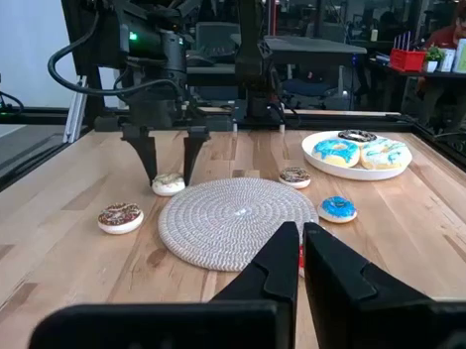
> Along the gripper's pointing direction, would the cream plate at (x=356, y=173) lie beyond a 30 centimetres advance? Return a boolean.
True
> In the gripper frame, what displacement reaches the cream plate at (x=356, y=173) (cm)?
12.0 centimetres right / 11.3 centimetres down / 38.5 centimetres forward.
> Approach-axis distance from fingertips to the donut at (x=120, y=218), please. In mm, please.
237 millimetres.
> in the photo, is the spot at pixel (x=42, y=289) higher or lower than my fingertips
Lower.
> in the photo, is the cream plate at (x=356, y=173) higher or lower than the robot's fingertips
Higher.
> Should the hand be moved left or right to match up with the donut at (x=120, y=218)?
Left.
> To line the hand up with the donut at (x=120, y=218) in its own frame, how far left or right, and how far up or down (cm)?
18.9 centimetres left / 11.7 centimetres down.
